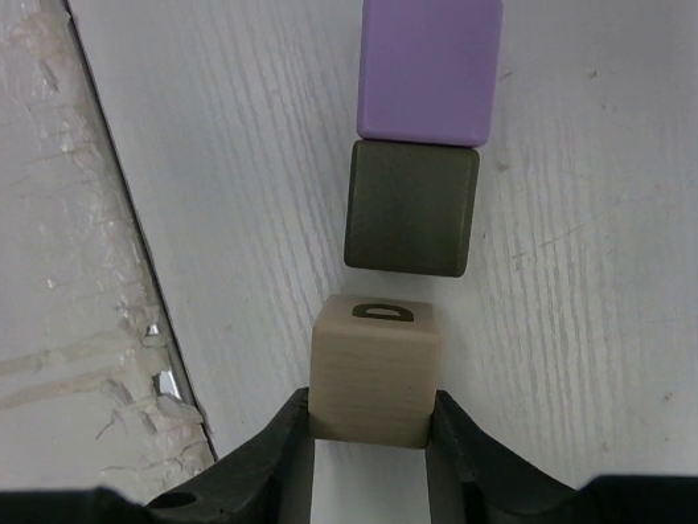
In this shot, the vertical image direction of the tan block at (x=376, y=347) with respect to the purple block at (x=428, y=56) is down.
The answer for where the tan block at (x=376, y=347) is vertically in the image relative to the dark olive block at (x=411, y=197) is down.
